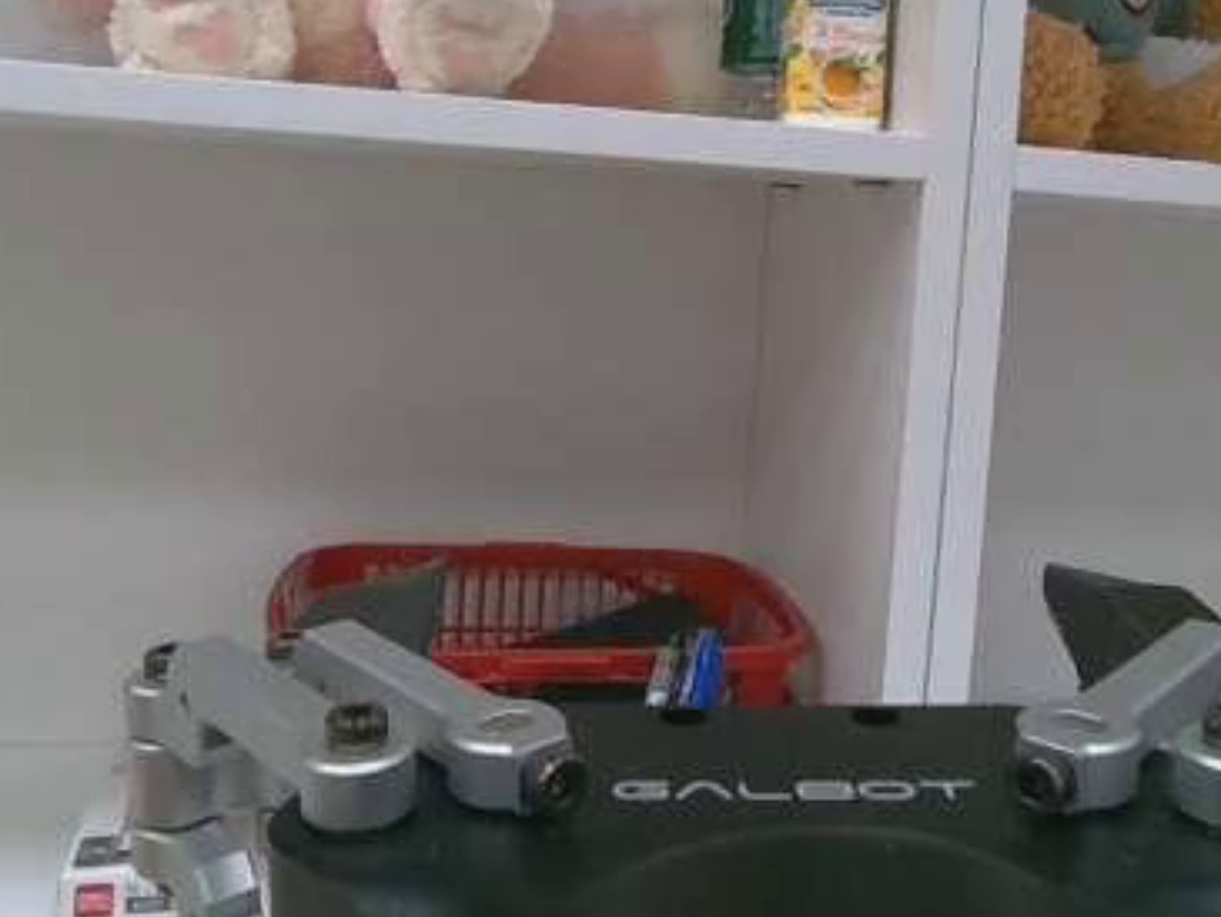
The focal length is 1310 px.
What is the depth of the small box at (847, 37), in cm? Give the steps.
Real size ≈ 4.4 cm
Opposite edges: (784, 34), (887, 40)
Size in the image = sqrt((887 - 784)^2 + (40 - 34)^2) = 103 px
Depth = focal length * real size / size in the image = 1310 * 4.4 / 103 = 56.0 cm
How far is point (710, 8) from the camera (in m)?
0.692
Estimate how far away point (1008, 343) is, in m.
0.796
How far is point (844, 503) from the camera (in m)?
0.598
